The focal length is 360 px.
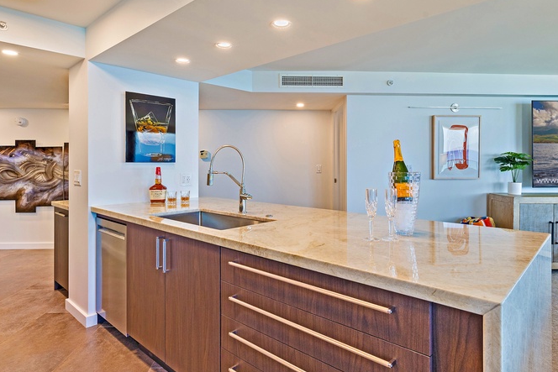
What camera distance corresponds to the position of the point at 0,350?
97.3 inches

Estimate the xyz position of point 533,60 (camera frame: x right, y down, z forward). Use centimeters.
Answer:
(273, -135, 361)

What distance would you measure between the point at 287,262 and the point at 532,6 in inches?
99.8

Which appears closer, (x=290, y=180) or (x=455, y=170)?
(x=455, y=170)

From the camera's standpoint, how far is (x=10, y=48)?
2.46 meters

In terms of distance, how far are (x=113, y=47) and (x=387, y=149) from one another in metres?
3.23

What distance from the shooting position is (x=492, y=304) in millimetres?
799

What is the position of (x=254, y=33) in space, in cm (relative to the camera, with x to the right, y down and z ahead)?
(-14, -91, 209)

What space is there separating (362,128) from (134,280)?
10.3 ft

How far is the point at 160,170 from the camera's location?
10.1 ft

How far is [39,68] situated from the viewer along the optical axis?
2.98 meters

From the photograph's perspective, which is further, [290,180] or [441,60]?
[290,180]

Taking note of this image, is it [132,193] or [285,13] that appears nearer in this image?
[285,13]

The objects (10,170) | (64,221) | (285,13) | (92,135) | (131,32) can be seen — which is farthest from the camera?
(10,170)

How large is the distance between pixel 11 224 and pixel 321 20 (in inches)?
217

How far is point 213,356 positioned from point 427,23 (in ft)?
8.82

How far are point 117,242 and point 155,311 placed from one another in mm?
635

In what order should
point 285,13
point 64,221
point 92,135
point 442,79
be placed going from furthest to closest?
point 442,79
point 64,221
point 92,135
point 285,13

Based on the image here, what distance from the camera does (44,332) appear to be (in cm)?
273

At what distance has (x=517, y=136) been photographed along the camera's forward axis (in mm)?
4394

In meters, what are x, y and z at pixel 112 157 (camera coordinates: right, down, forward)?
(-1.30, -0.23, 2.89)

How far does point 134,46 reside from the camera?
7.78 ft

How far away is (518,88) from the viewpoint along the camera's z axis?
423cm
